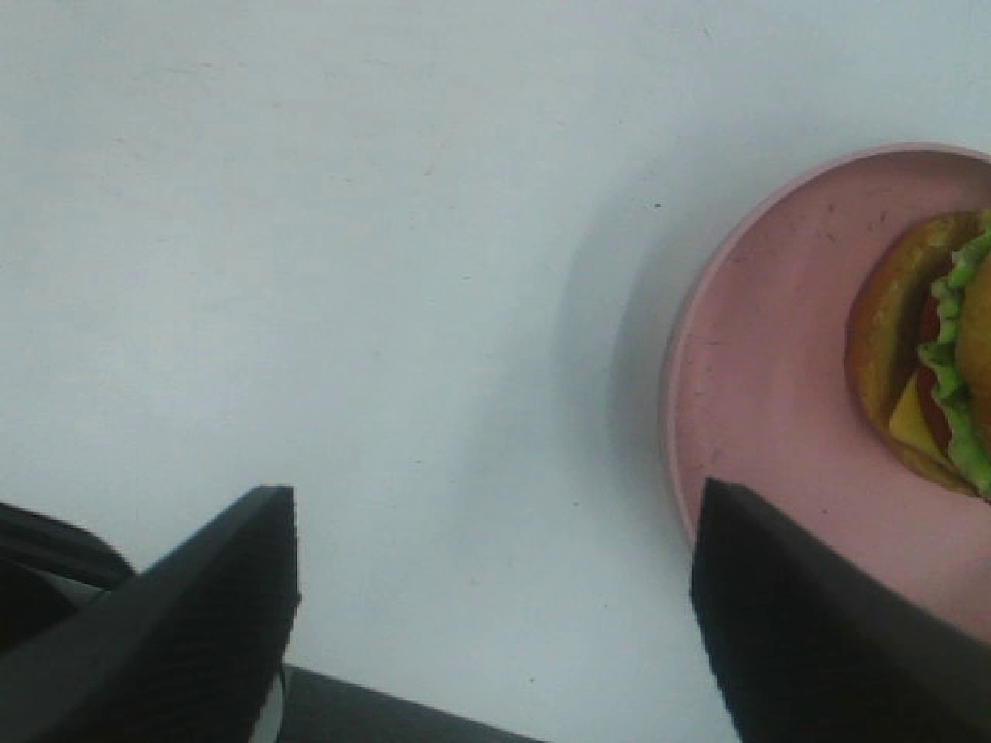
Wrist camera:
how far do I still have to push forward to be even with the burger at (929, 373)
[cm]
13.5 cm
